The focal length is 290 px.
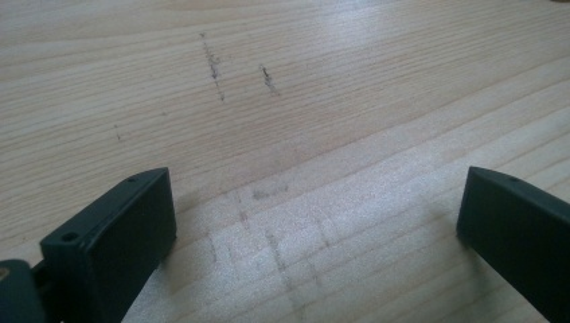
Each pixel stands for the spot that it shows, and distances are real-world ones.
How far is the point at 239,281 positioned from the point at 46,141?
9.4 cm

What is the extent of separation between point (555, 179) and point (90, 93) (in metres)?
0.185

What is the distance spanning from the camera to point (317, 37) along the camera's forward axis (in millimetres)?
137

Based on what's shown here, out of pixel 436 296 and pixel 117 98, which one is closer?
pixel 436 296

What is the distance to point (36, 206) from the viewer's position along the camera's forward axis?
0.332 feet

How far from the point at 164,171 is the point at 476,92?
126 millimetres

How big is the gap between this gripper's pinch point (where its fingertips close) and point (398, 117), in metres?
0.044

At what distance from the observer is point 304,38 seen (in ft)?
0.447

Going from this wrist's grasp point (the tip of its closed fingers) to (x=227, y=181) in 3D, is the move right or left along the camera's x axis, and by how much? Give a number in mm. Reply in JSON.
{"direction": "left", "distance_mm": 30}

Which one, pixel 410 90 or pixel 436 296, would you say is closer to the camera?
pixel 436 296

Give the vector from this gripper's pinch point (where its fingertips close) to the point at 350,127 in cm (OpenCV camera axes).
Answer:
(1.6, -2.1, 0.1)

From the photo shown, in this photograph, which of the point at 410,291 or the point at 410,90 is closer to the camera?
the point at 410,291

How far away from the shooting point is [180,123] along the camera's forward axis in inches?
4.57

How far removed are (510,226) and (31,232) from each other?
0.464 ft

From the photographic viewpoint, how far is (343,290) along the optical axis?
0.089 meters

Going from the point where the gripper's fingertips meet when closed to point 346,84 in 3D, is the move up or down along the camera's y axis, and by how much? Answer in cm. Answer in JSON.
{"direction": "up", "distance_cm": 4.0}

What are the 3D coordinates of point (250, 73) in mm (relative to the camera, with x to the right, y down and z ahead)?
(-15, -38, 127)

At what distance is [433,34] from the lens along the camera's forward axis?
0.137m

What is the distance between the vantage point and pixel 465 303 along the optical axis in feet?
0.285

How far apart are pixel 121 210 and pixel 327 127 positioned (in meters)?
0.078

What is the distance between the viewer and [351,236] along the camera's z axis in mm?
96

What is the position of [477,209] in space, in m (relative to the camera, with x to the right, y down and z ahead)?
(0.051, 0.013, 0.077)

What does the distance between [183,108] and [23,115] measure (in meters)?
0.065

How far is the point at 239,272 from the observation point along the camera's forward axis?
0.091m

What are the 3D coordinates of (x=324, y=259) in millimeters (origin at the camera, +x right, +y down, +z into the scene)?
(12, 31, 93)
